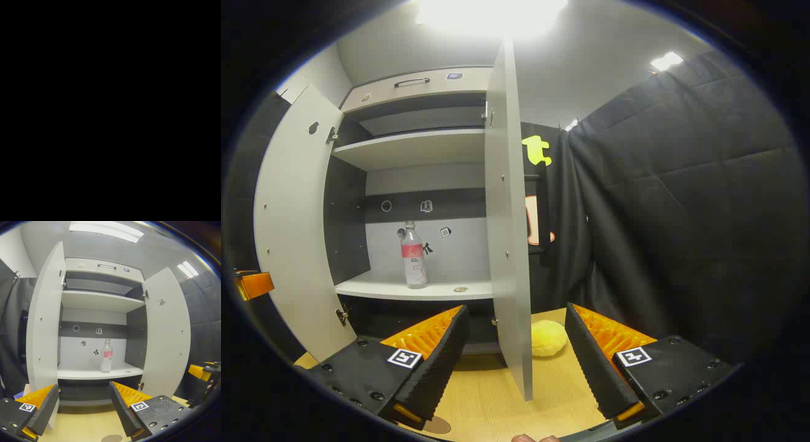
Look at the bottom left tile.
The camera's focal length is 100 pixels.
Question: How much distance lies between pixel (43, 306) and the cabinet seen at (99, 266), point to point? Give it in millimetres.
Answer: Roughly 505 millimetres.

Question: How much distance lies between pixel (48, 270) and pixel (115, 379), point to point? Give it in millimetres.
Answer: Roughly 848 millimetres.

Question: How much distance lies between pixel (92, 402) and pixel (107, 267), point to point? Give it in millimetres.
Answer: Roughly 909 millimetres.

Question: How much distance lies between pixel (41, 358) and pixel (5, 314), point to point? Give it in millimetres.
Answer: Roughly 953 millimetres.

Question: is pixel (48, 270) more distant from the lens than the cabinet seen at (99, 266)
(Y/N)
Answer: N.

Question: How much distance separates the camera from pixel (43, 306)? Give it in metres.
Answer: Roughly 0.189 metres.

